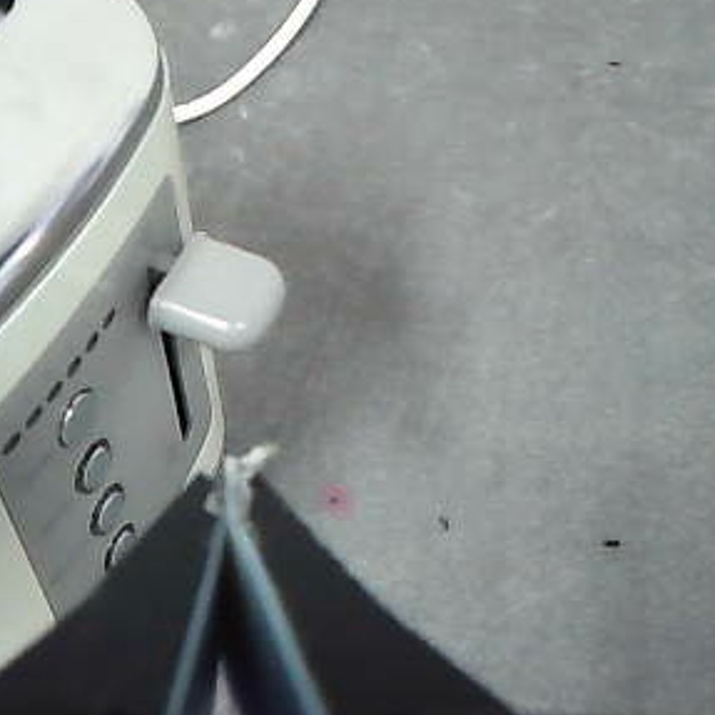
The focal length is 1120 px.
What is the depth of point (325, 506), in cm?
38.2
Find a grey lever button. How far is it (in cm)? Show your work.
Position in the image: (215, 295)
Opposite edges: (165, 274), (274, 319)
Size in the image = sqrt((274 - 165)^2 + (319 - 274)^2) = 118 px
Actual size: about 2.9 cm
Depth = focal length * actual size / size in the image = 1120 * 2.9 / 118 = 27.5 cm
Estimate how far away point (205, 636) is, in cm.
10.3
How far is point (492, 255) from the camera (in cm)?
44.9
